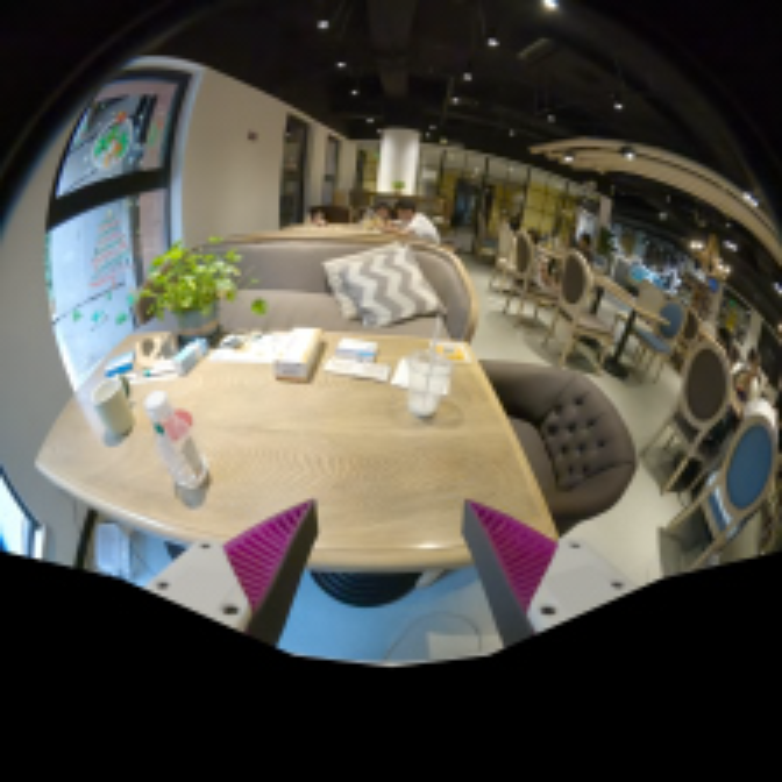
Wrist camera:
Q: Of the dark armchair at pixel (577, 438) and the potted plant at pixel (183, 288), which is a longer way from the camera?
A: dark armchair
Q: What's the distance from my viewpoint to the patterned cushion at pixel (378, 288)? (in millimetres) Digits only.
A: 1382
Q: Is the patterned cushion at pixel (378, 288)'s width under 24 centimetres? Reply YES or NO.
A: NO
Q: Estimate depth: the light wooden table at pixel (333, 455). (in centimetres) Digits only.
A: 49.2
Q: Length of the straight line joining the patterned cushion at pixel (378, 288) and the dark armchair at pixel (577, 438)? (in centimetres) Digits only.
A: 106.1
